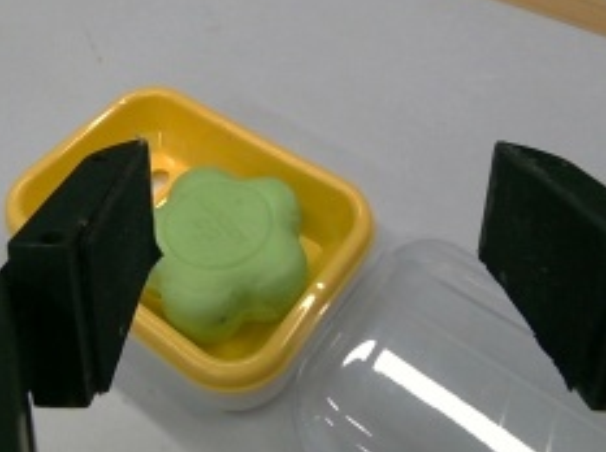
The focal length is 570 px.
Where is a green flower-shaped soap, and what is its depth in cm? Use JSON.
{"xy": [227, 279], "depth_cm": 18.7}
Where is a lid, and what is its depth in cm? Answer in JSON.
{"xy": [433, 393], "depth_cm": 20.2}
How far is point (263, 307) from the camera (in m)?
0.19
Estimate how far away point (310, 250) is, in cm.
23.2
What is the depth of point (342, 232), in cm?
22.1
